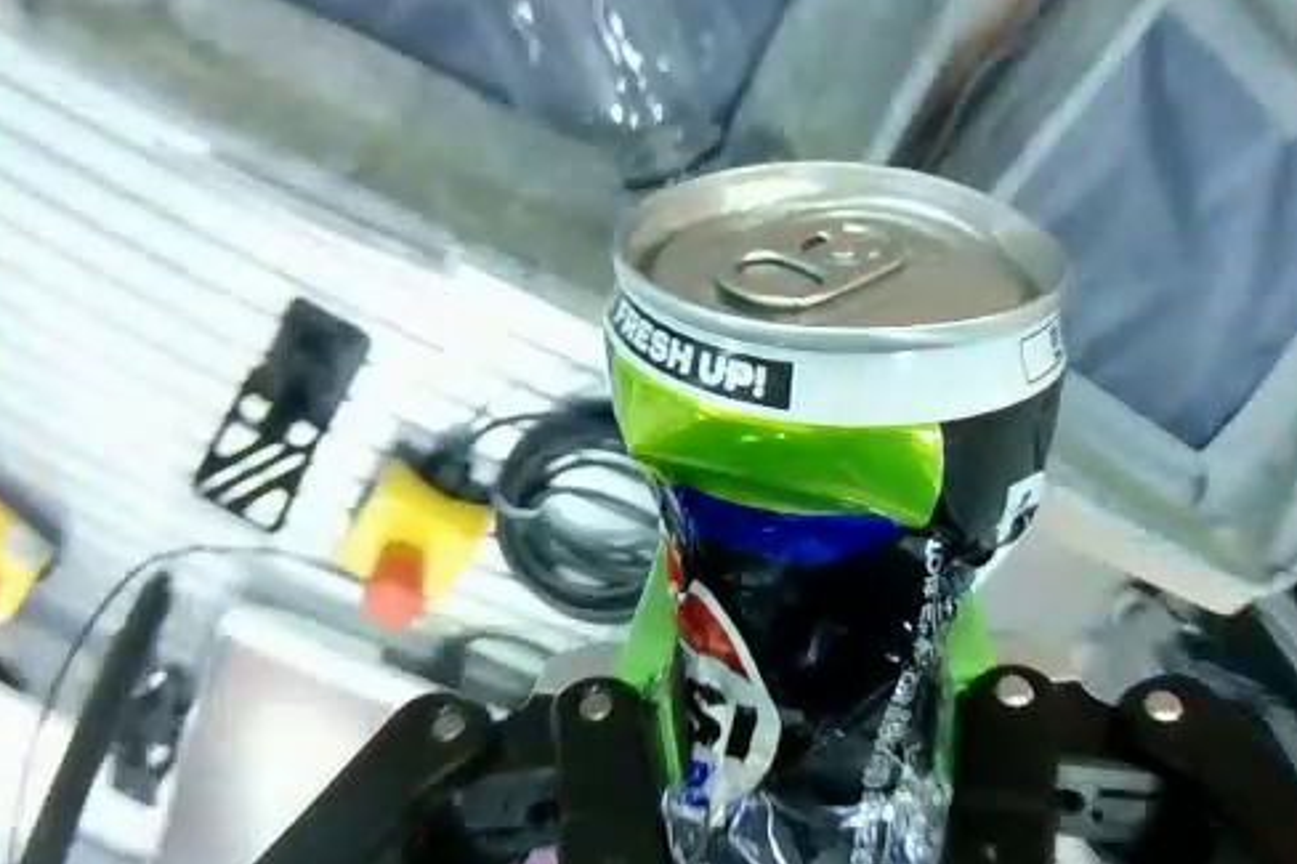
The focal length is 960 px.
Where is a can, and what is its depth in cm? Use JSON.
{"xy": [833, 336], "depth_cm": 10.0}
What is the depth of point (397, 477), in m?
0.56
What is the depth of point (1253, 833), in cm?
8.2
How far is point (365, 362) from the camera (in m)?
0.56
